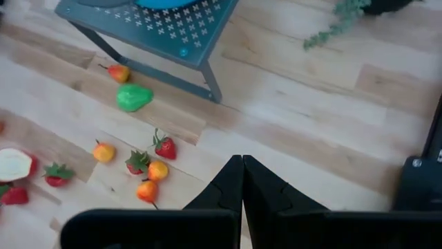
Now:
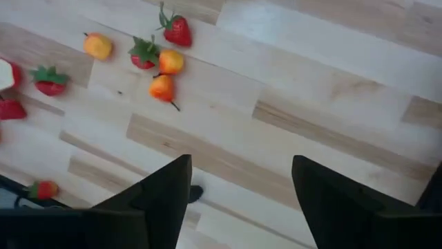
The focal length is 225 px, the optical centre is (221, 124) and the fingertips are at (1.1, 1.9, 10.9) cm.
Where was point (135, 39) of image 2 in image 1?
[132, 152]
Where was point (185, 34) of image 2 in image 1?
[171, 151]
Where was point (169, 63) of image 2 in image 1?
[155, 173]
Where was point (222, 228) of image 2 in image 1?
out of view
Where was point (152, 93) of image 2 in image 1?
[138, 195]
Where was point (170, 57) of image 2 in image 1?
[157, 168]
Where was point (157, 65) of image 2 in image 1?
[146, 172]
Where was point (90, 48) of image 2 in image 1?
[97, 155]
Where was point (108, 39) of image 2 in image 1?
[112, 148]
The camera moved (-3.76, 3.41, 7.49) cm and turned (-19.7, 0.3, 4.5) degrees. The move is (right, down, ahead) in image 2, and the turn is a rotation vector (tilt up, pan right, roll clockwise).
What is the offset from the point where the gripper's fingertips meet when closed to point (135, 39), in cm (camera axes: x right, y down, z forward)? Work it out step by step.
Match in image 1: (132, 152)
Lens distortion: small
Corrected for the turn = (132, 152) rotated by (19.7, -0.3, -4.5) degrees = (129, 81)
Shift in y = 81 - 39 = 42 px
Pixels from centre = 81 - 124 = -43 px
Depth = (focal length * move down - pixels from centre * move ahead) / shift = (225 * 3.41 - (-43) * 7.49) / 42 = (767.25 - (-322.07)) / 42 = 1089.32 / 42 = 25.9 cm
Right of the camera = (x - centre x) * depth / focal length = (135 - 221) * 25.9 / 225 = -9.9 cm
Down from the camera = (y - centre y) * depth / focal length = (39 - 124) * 25.9 / 225 = -9.8 cm
From the fingertips = (right, down, depth) - fingertips = (-9.9, -9.8, 25.9) - (1.1, 1.9, 10.9) = (-11.0, -11.7, 15.0) cm
Between the fingers? no
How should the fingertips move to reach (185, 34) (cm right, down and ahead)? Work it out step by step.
Match in image 1: (171, 151)
Lens distortion: small
Corrected for the turn = (171, 151) rotated by (19.7, -0.3, -4.5) degrees = (168, 77)
Shift in y = 77 - 34 = 43 px
Pixels from centre = 77 - 124 = -47 px
Depth = (focal length * move down - pixels from centre * move ahead) / shift = (225 * 3.41 - (-47) * 7.49) / 43 = (767.25 - (-352.03)) / 43 = 1119.28 / 43 = 26.0 cm
Right of the camera = (x - centre x) * depth / focal length = (185 - 221) * 26.0 / 225 = -4.2 cm
Down from the camera = (y - centre y) * depth / focal length = (34 - 124) * 26.0 / 225 = -10.4 cm
From the fingertips = (right, down, depth) - fingertips = (-4.2, -10.4, 26.0) - (1.1, 1.9, 10.9) = (-5.3, -12.3, 15.1) cm
Between the fingers? no
